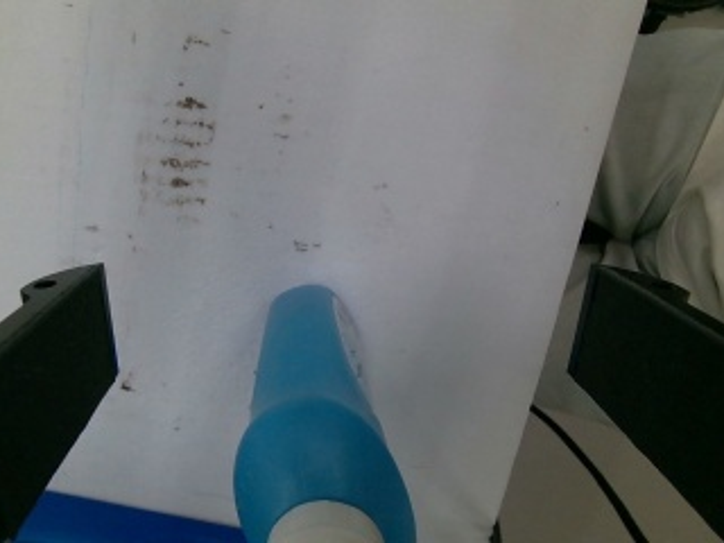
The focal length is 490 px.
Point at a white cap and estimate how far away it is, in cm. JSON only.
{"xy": [320, 521], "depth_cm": 12.6}
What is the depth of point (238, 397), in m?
0.315
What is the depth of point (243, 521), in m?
0.148
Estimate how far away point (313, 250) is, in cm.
29.6
